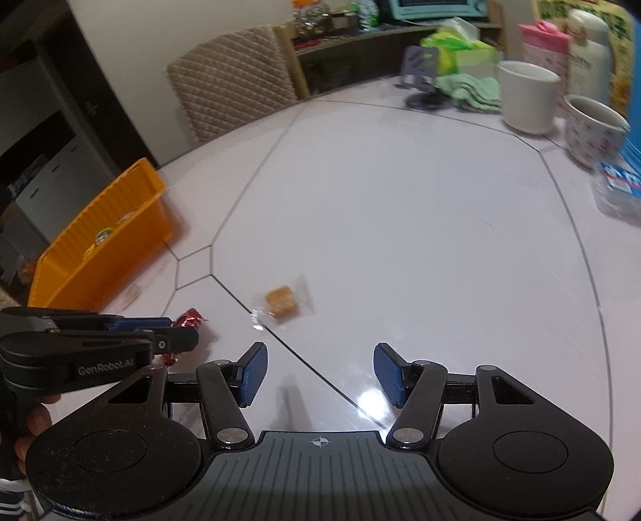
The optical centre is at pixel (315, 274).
In centimetres, what is the displacement from the camera's optical center to the brown sweet? Use the axes x right, y up, z backward.
(-2.9, -1.8, -22.4)
